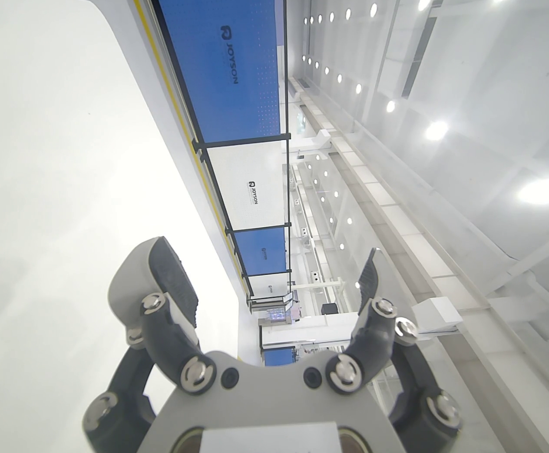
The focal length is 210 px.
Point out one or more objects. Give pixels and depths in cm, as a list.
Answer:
- panels (239, 83): 199.3 cm
- high white ceiling (474, 61): 237.9 cm
- bright table (61, 127): 20.2 cm

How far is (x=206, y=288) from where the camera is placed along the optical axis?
0.577 meters

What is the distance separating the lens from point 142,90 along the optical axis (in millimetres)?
1437

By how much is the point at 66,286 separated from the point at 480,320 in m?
3.826

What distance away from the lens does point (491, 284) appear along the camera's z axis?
8.030 feet

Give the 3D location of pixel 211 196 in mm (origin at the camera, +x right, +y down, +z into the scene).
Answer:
(-815, -376, 2553)

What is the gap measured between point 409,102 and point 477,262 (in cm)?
275.9

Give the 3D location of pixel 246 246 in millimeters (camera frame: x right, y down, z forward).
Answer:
(-452, 337, 3177)

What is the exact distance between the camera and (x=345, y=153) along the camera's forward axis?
198.87 inches

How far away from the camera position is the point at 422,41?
120.21 inches

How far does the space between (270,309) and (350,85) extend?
5.612 m

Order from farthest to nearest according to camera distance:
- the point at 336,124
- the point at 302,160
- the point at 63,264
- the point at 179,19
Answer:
the point at 302,160, the point at 336,124, the point at 179,19, the point at 63,264

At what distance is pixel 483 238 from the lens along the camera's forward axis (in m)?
2.541

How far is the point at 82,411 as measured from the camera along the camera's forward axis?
176mm

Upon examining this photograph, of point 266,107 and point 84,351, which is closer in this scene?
point 84,351

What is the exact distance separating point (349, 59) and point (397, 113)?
88.51 inches

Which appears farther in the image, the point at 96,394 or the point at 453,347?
the point at 453,347

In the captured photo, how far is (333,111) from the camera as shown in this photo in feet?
19.137
